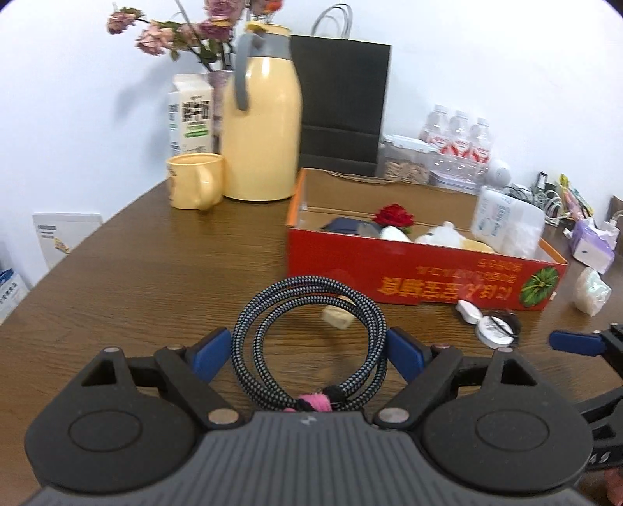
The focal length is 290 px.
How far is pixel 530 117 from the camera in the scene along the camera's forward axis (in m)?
0.579

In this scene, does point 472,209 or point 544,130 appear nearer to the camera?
point 472,209

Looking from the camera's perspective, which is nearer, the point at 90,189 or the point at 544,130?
the point at 544,130

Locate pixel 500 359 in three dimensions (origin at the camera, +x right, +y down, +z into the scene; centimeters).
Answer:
(6.5, 3.4, 7.9)

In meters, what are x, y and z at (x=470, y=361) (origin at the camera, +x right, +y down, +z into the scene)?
(0.058, 0.036, 0.088)

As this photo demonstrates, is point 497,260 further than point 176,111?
No

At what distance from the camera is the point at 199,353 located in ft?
0.361

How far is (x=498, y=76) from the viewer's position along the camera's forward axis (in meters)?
0.536

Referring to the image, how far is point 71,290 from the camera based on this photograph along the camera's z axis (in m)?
0.236

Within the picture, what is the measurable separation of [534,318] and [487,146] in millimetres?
532

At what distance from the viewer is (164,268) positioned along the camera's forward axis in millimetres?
293

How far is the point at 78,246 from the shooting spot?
0.313 m

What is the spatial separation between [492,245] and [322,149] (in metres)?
0.405

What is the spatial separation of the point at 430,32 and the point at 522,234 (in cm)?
59.7

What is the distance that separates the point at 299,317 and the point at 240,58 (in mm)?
356

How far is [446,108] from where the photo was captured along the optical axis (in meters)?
0.598

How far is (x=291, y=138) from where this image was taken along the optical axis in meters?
0.464

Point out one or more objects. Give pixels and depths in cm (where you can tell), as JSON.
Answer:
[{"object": "coiled braided cable", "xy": [310, 343]}, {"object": "tabletop", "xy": [156, 280], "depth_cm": 27.3}, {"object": "clear container", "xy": [506, 230]}, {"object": "red flower", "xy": [394, 215], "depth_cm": 40.4}, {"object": "red box", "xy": [425, 273], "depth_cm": 24.9}]
